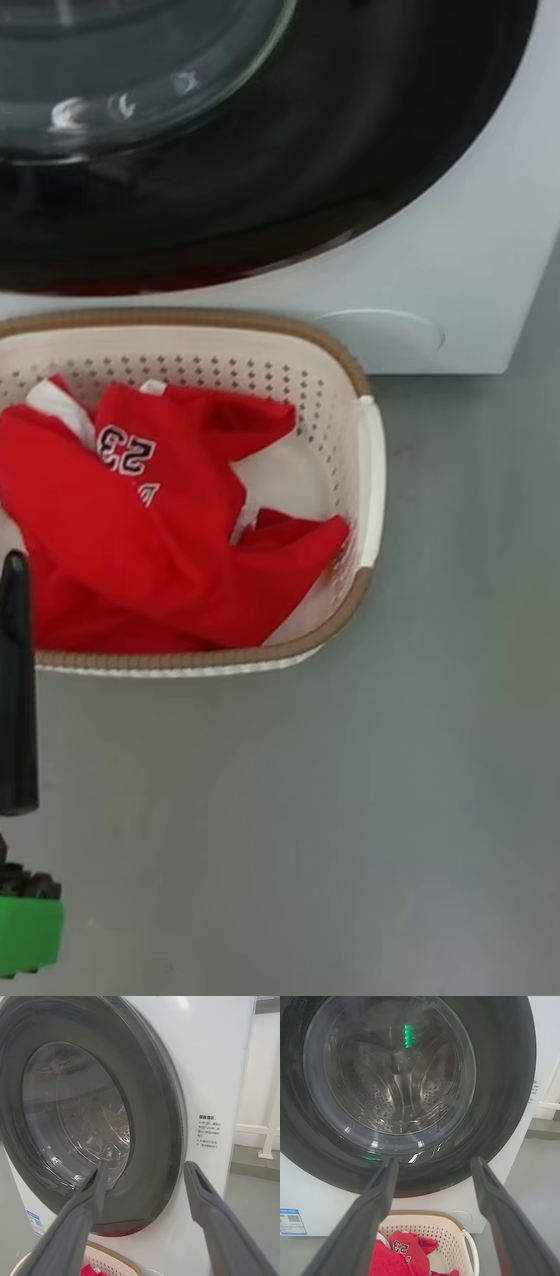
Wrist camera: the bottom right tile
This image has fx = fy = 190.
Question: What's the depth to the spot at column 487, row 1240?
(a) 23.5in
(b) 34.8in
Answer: (a) 23.5in

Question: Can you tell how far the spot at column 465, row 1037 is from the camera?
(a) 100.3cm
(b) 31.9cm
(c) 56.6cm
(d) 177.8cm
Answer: (b) 31.9cm

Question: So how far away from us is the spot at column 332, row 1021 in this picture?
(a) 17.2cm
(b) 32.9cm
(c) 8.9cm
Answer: (b) 32.9cm

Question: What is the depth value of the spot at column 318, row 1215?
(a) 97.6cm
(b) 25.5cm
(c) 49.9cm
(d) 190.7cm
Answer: (c) 49.9cm

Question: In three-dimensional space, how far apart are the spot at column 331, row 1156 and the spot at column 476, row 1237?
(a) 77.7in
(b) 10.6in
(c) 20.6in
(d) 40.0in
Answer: (c) 20.6in

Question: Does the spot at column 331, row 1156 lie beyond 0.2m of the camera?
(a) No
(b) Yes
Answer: (b) Yes

